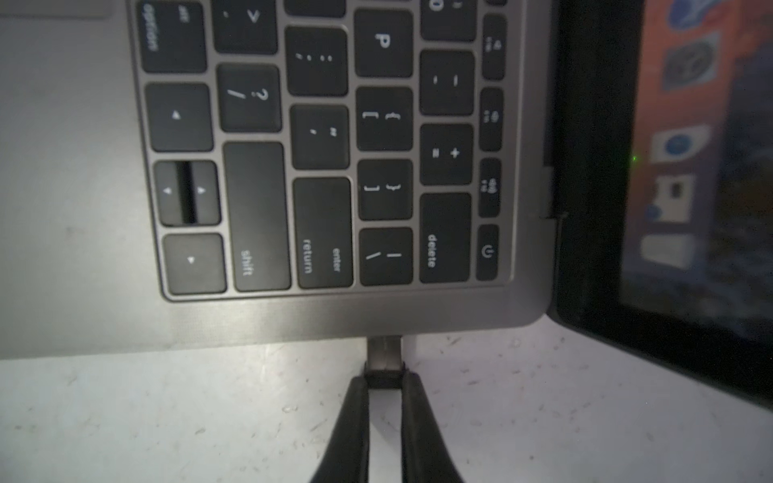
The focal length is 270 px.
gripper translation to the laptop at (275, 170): left: 32 mm, then up: 69 mm, then forward: 16 mm
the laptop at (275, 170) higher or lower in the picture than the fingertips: higher
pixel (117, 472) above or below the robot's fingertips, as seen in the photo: below
